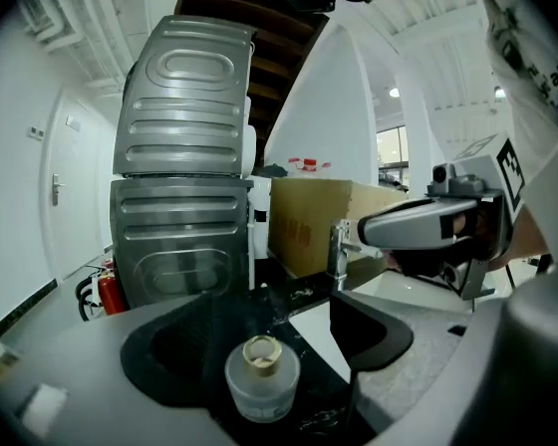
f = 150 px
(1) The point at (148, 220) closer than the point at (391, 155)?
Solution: Yes
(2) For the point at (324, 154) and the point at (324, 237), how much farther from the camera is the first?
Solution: 0.670 meters
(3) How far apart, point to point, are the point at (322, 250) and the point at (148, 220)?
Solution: 0.618 meters
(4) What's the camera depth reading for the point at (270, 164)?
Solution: 2.130 meters
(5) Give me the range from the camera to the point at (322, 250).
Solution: 0.538 meters
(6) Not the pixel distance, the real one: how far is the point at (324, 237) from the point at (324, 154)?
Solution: 0.951 meters
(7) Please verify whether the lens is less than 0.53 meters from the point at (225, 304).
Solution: Yes
